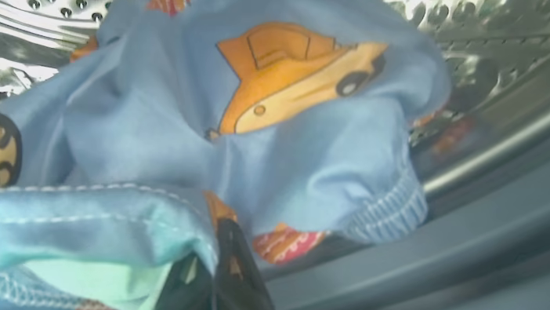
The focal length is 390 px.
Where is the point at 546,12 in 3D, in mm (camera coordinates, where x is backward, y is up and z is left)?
(-202, 70, -133)

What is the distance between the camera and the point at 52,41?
0.322 meters

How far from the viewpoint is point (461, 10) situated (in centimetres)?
24.0

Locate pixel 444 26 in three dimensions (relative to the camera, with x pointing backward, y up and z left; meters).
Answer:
(-0.247, 0.079, -0.103)

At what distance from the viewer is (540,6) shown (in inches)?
8.05

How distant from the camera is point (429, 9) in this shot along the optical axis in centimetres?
25.9

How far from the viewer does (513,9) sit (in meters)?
0.216

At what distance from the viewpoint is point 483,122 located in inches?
4.23

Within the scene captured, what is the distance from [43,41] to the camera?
319 millimetres

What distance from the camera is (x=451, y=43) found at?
0.239 m

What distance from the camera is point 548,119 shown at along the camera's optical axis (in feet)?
0.314
